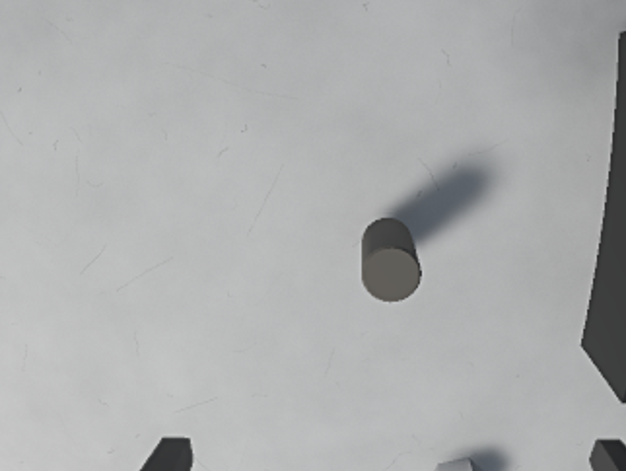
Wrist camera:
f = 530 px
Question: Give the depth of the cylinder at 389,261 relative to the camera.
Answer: 20 cm.

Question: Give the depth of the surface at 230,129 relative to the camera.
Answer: 23 cm.

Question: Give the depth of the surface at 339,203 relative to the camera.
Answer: 24 cm.

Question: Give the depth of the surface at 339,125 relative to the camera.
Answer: 23 cm.

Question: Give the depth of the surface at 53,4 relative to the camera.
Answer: 22 cm.

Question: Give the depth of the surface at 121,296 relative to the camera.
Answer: 26 cm.

